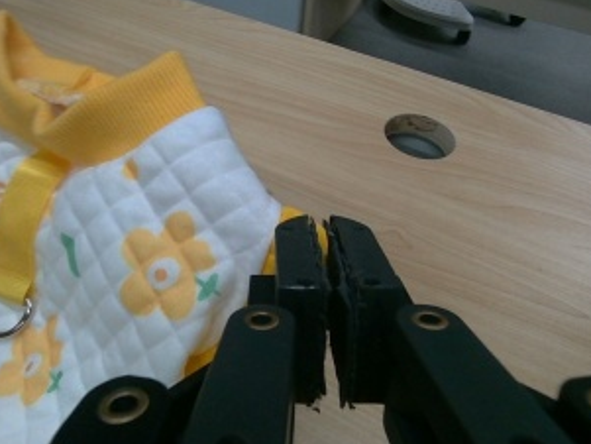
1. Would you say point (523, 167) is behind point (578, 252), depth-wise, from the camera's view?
Yep.
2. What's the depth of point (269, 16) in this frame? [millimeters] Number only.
1314
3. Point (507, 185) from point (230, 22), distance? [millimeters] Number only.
266
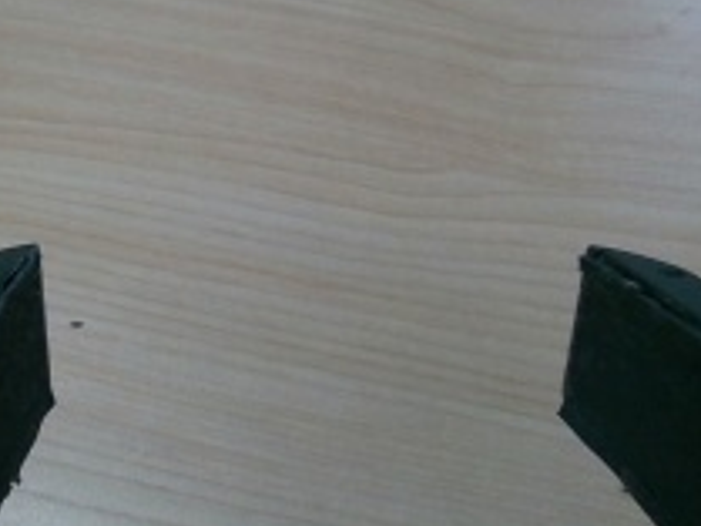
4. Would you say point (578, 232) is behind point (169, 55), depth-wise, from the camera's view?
Nope.
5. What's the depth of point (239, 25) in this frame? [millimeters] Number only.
264
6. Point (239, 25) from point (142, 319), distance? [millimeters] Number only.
134
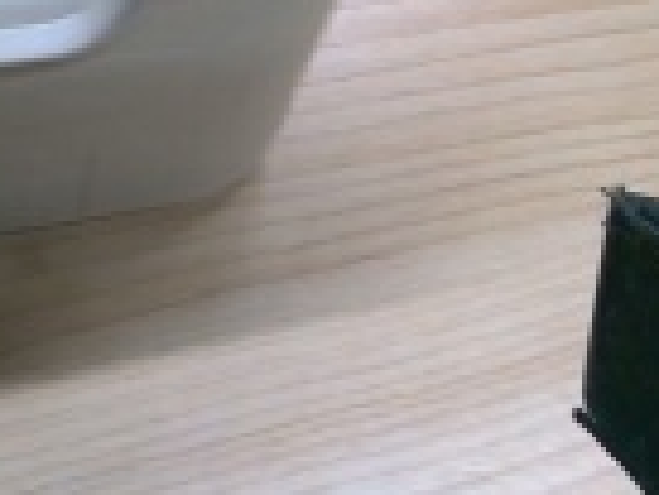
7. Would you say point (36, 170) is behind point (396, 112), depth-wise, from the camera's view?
Nope.
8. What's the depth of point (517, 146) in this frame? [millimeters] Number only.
222
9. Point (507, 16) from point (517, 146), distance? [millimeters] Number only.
42
